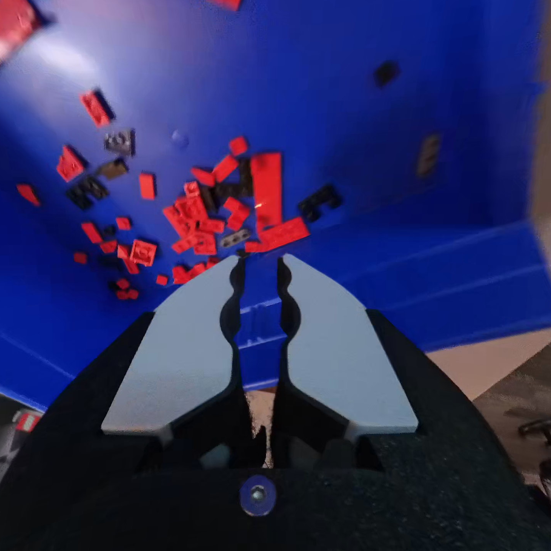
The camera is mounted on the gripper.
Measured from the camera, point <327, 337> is 8.6 centimeters away.
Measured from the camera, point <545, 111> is 16.9 centimeters away.
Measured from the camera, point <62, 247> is 22.3 centimeters away.
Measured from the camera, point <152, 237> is 21.9 centimeters away.
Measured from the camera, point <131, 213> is 20.7 centimeters away.
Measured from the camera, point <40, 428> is 6.1 centimeters away.
